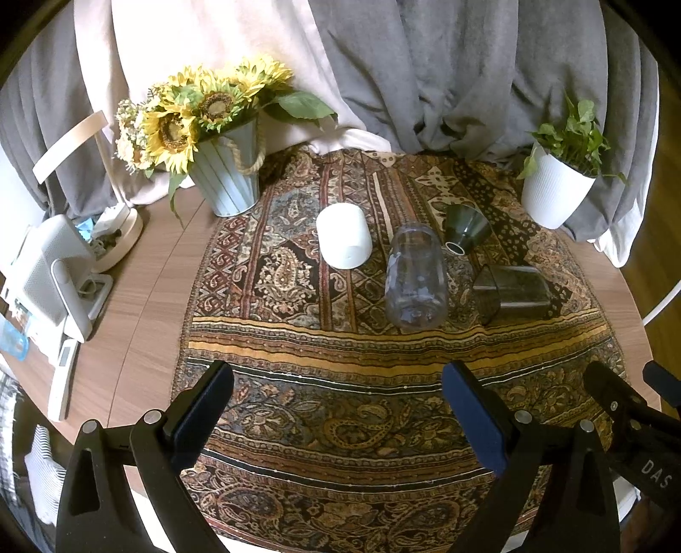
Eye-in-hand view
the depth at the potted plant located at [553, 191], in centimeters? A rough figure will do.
33 centimeters.

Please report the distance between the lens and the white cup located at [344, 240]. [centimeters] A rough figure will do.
31 centimeters.

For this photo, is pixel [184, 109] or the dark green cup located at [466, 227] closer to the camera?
Pixel [184, 109].

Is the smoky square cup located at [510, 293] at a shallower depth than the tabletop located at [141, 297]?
Yes.

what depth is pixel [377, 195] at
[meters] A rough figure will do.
0.45 meters.

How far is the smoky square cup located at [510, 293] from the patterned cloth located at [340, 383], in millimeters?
216 millimeters.

